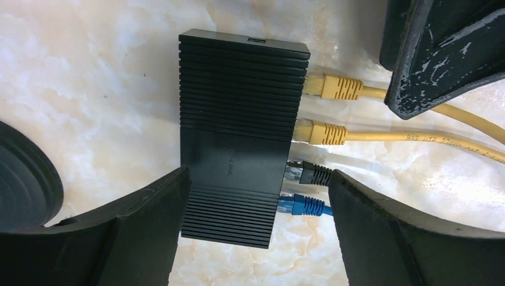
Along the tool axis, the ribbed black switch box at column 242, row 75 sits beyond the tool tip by 3.0 cm.
